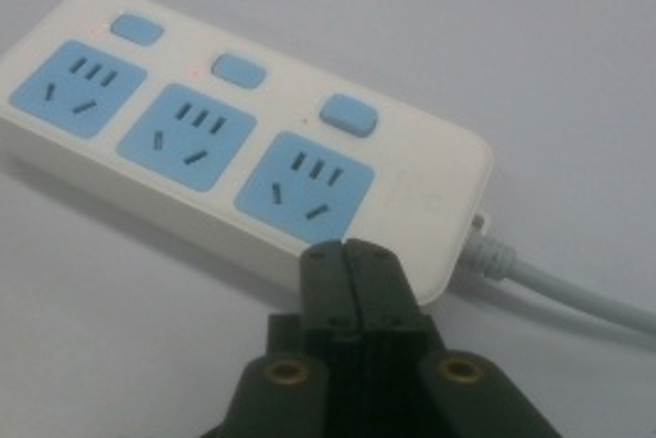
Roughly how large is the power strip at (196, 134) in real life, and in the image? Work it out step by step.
Real span ≈ 16.5 cm
Edge pixels: (3, 56), (463, 242)
Span in the image = √((463 - 3)² + (242 - 56)²) = 496 px
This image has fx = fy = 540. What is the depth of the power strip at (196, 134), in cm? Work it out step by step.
Distance = focal length × real span / span in the image = 540 × 16.5 / 496 = 18.0 cm
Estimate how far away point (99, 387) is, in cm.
16.3
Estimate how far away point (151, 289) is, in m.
0.178
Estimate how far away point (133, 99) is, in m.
0.176
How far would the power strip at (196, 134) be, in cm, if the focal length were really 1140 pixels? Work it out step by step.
Distance = focal length × real span / span in the image = 1140 × 16.5 / 496 = 37.9 cm
